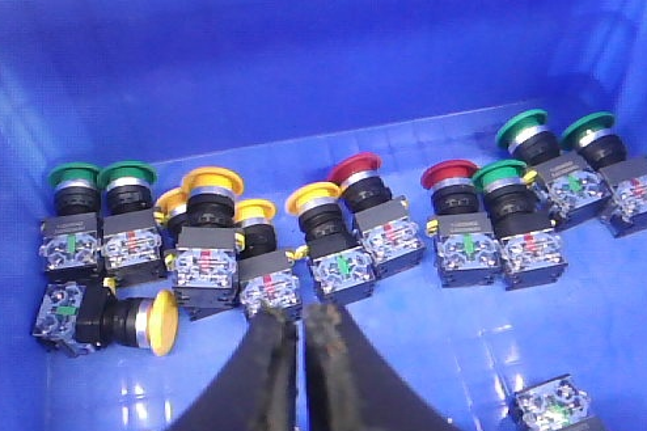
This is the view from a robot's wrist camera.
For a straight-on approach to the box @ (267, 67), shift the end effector 14 mm left and 10 mm up.
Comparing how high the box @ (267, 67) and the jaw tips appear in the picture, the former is higher.
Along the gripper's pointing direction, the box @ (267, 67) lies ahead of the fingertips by 309 mm.
